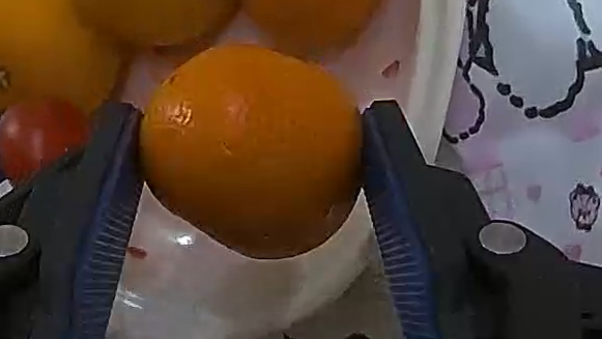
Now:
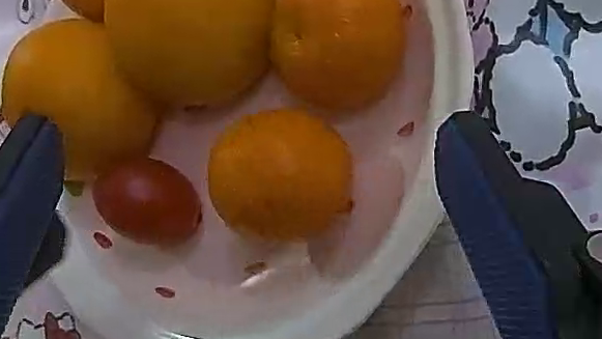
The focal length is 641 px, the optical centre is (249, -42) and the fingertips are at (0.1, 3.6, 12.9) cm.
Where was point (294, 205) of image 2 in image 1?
[264, 155]
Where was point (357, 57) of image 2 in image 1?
out of view
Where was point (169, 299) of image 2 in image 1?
[141, 259]
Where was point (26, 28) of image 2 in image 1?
out of view
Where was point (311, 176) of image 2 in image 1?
[281, 122]
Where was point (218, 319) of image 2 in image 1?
[193, 283]
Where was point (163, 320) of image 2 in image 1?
[135, 283]
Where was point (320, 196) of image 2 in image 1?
[296, 144]
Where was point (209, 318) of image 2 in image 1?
[184, 281]
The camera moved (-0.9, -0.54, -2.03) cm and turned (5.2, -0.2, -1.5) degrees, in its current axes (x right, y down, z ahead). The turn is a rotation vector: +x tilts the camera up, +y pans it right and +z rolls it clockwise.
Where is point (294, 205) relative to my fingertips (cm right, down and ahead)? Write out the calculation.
Same point in image 1: (264, 155)
Lens distortion: large, but it has little effect on this depth
Without the rotation = (264, 155) rotated by (-5.2, 0.2, 1.5) degrees = (261, 221)
Shift in x = 261 - 294 = -33 px
Pixels from centre = 261 - 249 = 12 px
Depth = (focal length · move right - pixels from centre · move ahead) / shift = (641 · (-0.9) - 12 · (-2.03)) / (-33) = (-576.9 - (-24.36)) / (-33) = -552.54 / (-33) = 16.7 cm
Right of the camera ≈ 1.3 cm
Down from the camera ≈ 6.9 cm
Offset = (right, down, depth) - fingertips = (1.3, 6.9, 16.7) - (0.1, 3.6, 12.9) = (1.2, 3.3, 3.8) cm
Between the fingers? no
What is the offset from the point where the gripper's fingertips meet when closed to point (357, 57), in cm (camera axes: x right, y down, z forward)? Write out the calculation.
Same point in image 1: out of view, so can't triangulate
Estimated depth ≈ 17.9 cm
Right of the camera = (x - centre x) · depth / focal length = (357 - 249) · 17.9 / 641 = 3.0 cm
Down from the camera = (y - centre y) · depth / focal length = (57 - (-42)) · 17.9 / 641 = 2.8 cm
Offset = (right, down, depth) - fingertips = (3.0, 2.8, 17.9) - (0.1, 3.6, 12.9) = (2.9, -0.8, 5.0) cm
Between the fingers? no
